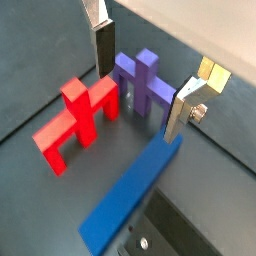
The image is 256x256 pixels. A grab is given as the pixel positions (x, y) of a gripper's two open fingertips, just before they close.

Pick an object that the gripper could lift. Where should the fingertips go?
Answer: [[52, 107], [96, 122]]

